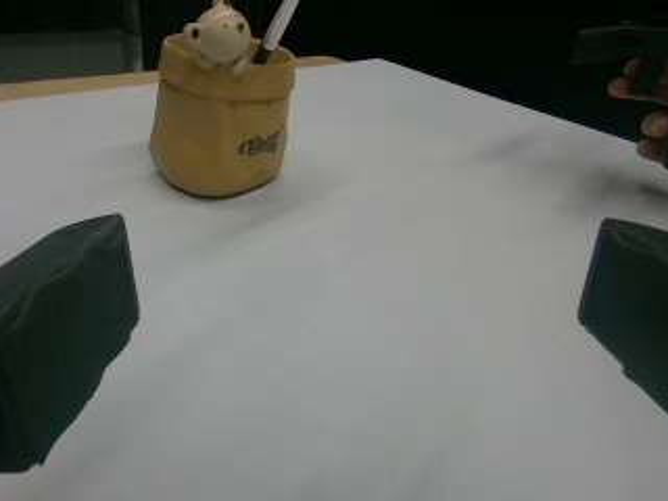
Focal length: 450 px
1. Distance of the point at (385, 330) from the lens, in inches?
8.1 in
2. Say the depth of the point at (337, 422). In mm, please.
162 mm
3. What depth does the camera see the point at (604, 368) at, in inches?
8.2 in
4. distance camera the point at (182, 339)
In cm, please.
18.0 cm
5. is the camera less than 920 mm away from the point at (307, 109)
yes
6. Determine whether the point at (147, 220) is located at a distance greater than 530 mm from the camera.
no
